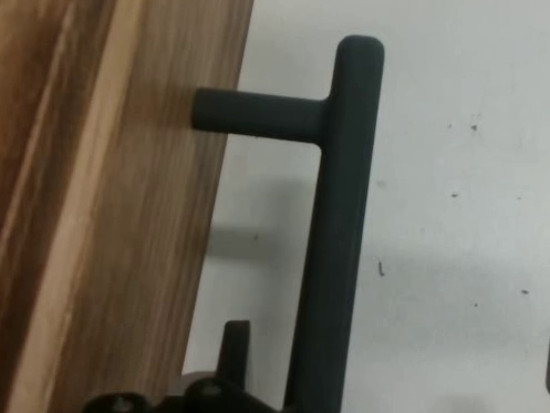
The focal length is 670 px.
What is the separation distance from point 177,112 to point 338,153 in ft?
0.155

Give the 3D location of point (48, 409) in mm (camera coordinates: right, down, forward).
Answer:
(-42, 38, 125)

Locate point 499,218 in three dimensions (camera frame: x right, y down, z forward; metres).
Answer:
(0.086, 0.005, 0.256)

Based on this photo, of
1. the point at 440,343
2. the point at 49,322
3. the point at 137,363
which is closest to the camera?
the point at 49,322

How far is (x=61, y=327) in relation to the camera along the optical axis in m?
0.128

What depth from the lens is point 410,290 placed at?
9.83 inches

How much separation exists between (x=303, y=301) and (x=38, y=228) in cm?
7.8

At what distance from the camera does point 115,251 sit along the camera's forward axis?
152 millimetres

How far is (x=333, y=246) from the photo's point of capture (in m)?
0.182

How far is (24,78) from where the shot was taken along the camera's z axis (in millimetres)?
133

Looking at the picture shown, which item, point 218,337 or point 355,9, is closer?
point 218,337

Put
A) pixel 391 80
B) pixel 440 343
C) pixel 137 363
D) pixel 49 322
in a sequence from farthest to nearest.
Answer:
pixel 391 80 → pixel 440 343 → pixel 137 363 → pixel 49 322

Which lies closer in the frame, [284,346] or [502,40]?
[284,346]

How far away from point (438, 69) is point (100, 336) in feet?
0.620

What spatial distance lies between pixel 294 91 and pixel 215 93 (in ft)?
0.264

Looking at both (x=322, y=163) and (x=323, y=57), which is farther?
(x=323, y=57)

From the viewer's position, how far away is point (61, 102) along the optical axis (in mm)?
133

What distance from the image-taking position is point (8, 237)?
0.124 metres

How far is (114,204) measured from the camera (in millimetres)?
148

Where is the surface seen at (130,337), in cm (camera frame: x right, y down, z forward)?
(-3.7, 3.3, 17.1)

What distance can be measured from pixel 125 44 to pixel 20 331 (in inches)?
2.51

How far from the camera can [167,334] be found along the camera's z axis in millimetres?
211

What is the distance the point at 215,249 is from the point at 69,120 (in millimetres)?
131
